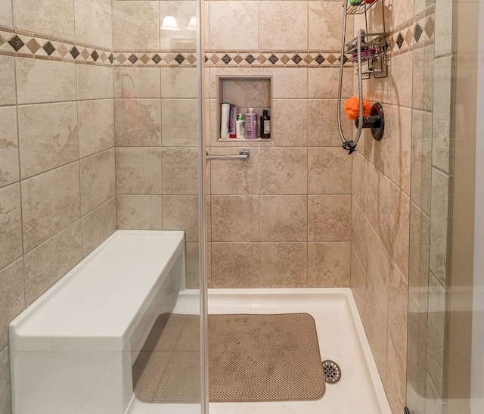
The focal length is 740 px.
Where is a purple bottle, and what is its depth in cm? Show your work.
Position in the image: (251, 125)
Endpoints: (250, 138), (251, 107)
Apparent size = √((251 - 250)² + (138 - 107)²) = 31 px
True size ≈ 17.6 cm
Distance from the camera = focal length · true size / apparent size = 740 · 17.6 / 31 = 420.1 cm
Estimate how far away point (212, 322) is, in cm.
400.9
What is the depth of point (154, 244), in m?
2.92
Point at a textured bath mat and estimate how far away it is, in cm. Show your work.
Position in the image: (231, 359)
Endpoints: (134, 363), (319, 356)
Apparent size = √((319 - 134)² + (363 - 356)²) = 185 px
True size ≈ 86.8 cm
Distance from the camera = focal length · true size / apparent size = 740 · 86.8 / 185 = 347.2 cm
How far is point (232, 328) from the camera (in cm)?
394.6
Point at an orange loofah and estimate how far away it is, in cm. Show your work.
Position in the image: (356, 108)
Endpoints: (345, 109), (370, 106)
Apparent size = √((370 - 345)² + (109 - 106)²) = 25 px
True size ≈ 12.3 cm
Distance from the camera = focal length · true size / apparent size = 740 · 12.3 / 25 = 364.1 cm
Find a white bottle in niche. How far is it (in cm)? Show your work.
Position in the image: (224, 121)
Endpoints: (224, 138), (225, 102)
Apparent size = √((225 - 224)² + (138 - 102)²) = 36 px
True size ≈ 20.7 cm
Distance from the camera = focal length · true size / apparent size = 740 · 20.7 / 36 = 425.5 cm
